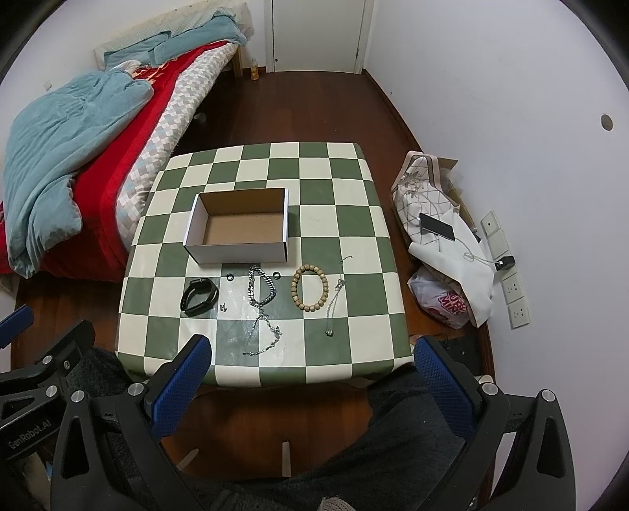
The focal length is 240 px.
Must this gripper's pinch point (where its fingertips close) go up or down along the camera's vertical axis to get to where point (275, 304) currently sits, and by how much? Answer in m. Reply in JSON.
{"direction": "down", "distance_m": 0.028}

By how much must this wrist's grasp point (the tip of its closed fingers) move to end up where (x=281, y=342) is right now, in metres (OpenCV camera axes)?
(-0.054, 0.089, 0.259)

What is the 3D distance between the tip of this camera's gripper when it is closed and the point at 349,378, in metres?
0.300

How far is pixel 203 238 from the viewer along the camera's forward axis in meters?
0.459

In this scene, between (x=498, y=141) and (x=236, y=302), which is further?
(x=498, y=141)

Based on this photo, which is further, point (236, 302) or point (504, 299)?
point (504, 299)

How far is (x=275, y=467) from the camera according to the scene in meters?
0.611

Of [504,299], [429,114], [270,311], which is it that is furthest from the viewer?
[429,114]

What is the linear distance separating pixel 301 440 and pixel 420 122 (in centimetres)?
165.7

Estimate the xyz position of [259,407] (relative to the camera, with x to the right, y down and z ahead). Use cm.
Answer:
(-18.1, 47.3, 70.4)

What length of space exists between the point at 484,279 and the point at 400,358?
520 millimetres

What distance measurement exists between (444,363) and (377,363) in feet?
1.092

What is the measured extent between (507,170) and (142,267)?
113.2 centimetres

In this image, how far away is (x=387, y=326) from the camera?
408 mm

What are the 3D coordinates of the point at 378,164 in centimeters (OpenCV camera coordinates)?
(36.5, -56.8, 123.0)

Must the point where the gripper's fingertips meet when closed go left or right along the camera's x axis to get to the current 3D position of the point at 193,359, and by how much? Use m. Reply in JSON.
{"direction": "left", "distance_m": 0.050}

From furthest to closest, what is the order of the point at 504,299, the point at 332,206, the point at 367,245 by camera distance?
the point at 504,299 > the point at 332,206 > the point at 367,245

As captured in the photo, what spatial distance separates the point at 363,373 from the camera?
14.92 inches

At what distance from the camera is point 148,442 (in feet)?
0.131

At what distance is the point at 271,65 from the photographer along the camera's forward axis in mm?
1709

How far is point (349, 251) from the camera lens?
466 millimetres

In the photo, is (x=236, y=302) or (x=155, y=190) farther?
(x=155, y=190)

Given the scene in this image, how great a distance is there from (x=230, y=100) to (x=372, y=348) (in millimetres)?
1999

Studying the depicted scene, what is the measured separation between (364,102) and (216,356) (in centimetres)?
195.5

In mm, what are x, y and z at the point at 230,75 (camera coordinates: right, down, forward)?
(-825, -1930, 1765)

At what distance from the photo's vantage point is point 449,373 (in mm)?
73

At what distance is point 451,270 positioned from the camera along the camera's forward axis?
677 millimetres
